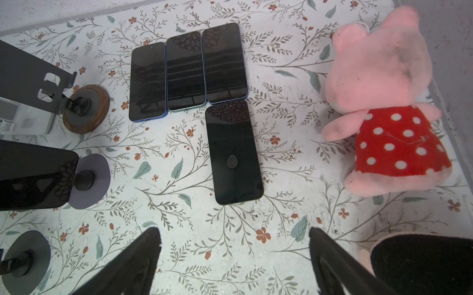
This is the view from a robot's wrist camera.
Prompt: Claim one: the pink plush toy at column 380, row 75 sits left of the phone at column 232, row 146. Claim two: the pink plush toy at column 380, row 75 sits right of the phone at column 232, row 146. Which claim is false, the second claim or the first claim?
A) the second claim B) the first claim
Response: B)

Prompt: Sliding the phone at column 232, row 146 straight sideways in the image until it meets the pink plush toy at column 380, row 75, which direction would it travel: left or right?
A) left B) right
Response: B)

